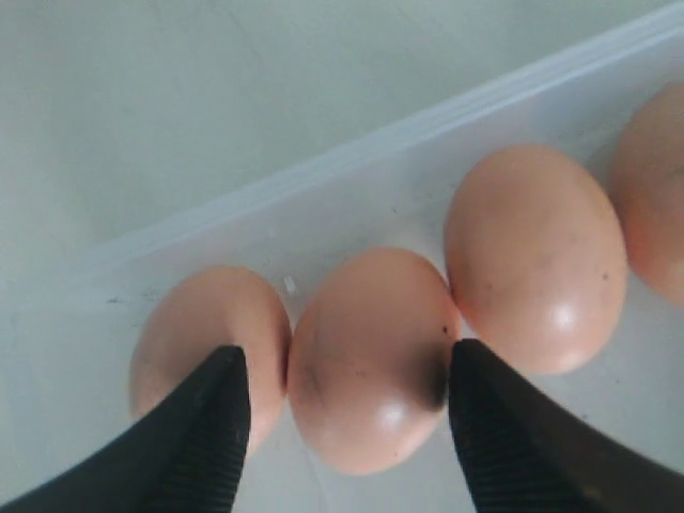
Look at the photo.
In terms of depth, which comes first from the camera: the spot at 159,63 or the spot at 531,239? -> The spot at 531,239.
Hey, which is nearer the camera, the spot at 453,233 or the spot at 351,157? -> The spot at 453,233.
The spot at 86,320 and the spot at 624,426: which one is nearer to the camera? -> The spot at 624,426.
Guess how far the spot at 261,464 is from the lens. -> 6.6 inches.
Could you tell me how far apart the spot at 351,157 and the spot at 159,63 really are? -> 3.0 inches.
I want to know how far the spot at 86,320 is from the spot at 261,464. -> 3.1 inches.
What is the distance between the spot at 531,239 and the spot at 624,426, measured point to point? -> 2.9 inches.
